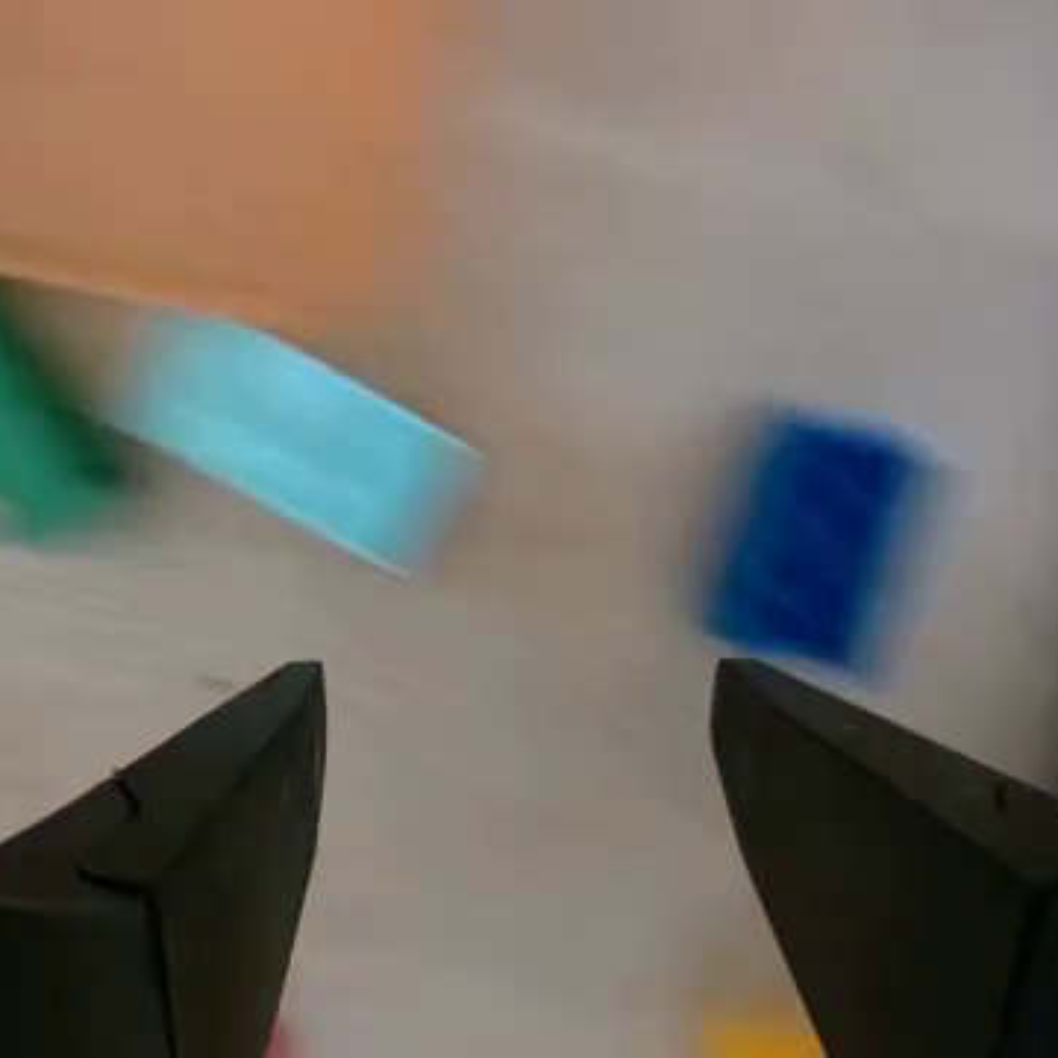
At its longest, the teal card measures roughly 84 millimeters.
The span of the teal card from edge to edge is 33 millimeters.
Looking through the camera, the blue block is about 198 millimeters away.
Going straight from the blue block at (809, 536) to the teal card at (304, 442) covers 109 millimeters.
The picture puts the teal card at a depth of 203 millimeters.
